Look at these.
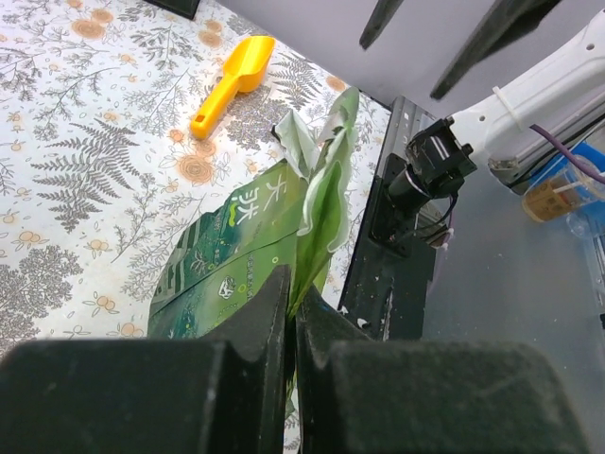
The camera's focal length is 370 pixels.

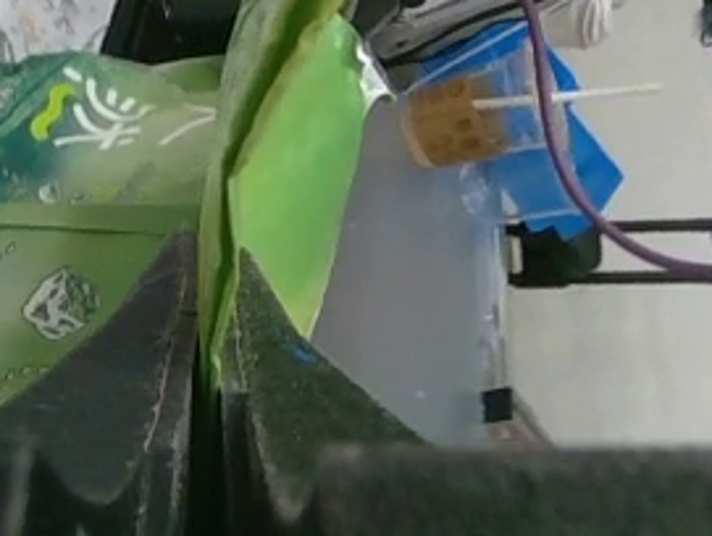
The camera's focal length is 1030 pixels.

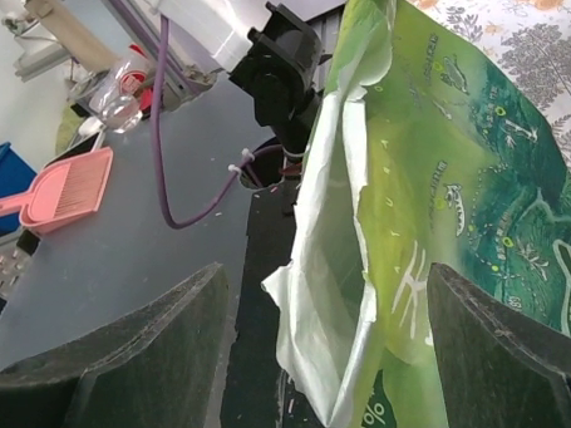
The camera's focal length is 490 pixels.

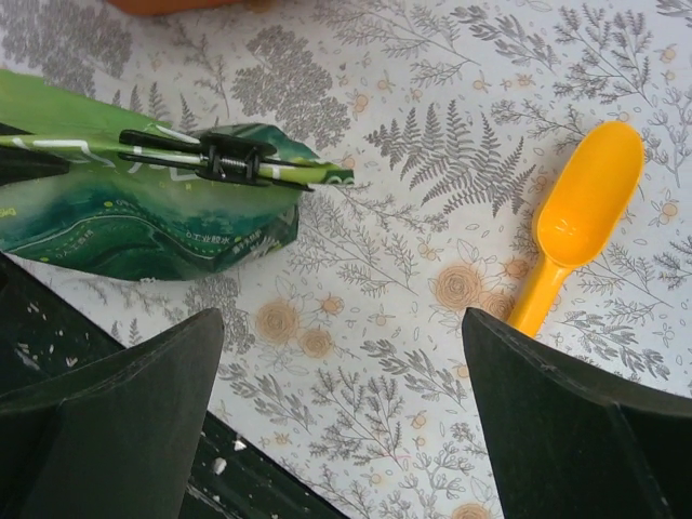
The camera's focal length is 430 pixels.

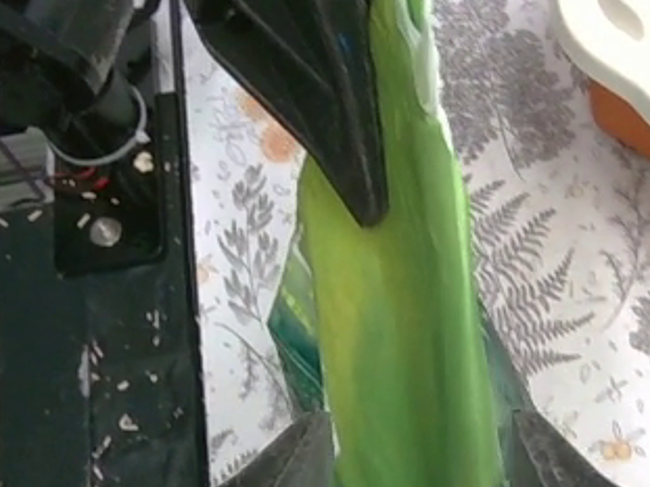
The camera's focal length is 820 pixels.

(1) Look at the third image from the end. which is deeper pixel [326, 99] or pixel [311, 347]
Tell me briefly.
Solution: Pixel [326, 99] is the more distant one.
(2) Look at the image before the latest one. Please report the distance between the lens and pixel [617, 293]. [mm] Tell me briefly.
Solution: 383 millimetres, roughly.
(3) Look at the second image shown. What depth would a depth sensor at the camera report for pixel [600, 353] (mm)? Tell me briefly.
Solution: Roughly 2678 millimetres.
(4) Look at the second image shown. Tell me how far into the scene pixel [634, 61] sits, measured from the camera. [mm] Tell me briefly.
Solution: Roughly 3047 millimetres from the viewpoint.
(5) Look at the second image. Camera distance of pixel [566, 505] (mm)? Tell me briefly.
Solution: It's about 34 millimetres away.
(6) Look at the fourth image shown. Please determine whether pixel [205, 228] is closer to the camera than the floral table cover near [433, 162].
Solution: yes
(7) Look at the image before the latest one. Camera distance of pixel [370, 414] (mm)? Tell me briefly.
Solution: Looks like 396 millimetres.
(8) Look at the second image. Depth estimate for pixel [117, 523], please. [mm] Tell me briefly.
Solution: Somewhere near 45 millimetres.
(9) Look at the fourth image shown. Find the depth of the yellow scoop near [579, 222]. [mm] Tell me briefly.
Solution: Its depth is about 346 millimetres.
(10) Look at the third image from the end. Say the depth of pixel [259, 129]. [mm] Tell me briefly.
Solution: Pixel [259, 129] sits about 653 millimetres away.
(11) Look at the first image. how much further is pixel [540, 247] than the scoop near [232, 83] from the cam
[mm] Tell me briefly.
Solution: I'd say 193 millimetres.
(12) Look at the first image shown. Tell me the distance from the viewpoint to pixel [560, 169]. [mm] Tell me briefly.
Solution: Estimated at 704 millimetres.
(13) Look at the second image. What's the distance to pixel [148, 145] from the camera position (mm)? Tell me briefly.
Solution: Roughly 252 millimetres.
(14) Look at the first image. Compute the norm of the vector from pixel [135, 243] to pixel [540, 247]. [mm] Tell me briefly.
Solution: That's roughly 721 millimetres.
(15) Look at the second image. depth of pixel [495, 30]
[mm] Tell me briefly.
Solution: The depth is 893 millimetres.
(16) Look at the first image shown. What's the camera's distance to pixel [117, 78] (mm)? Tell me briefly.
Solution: Looks like 491 millimetres.
